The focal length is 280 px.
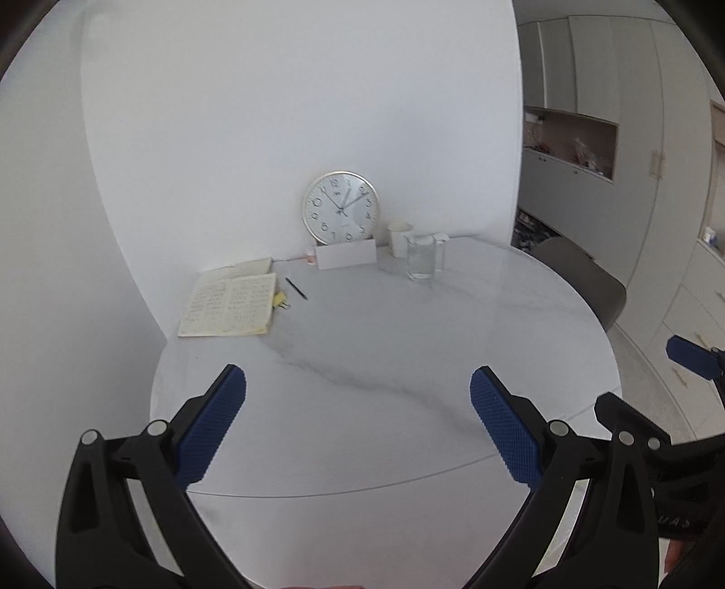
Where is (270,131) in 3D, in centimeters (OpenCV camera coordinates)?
(-27.1, -50.8, 73.1)

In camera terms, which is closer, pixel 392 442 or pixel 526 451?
pixel 526 451

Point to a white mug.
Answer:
[399,238]

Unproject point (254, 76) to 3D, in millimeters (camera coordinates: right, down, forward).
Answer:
(-313, -665, 612)

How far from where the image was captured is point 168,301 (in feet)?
3.271

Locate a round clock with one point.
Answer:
(340,206)

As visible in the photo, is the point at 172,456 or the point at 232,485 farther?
the point at 232,485

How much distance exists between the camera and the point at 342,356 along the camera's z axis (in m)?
0.609

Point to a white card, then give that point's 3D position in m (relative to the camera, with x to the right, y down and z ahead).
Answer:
[347,254], at (-0.032, -0.130, 0.888)

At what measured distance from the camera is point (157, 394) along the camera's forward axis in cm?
52.5

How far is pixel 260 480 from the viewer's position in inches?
15.02

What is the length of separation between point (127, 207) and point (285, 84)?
717 mm

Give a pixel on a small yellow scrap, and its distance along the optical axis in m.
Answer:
(281, 300), 0.782 m

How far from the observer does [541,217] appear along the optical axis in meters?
2.185

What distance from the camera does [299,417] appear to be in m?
0.488

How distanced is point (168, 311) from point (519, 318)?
131.3cm

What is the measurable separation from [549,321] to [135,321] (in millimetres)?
1462

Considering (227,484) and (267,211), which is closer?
(227,484)

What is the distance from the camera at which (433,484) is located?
360 mm

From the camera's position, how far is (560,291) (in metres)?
0.712

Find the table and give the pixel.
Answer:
[384,363]

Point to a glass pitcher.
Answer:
[421,257]

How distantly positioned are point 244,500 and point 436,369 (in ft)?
1.487
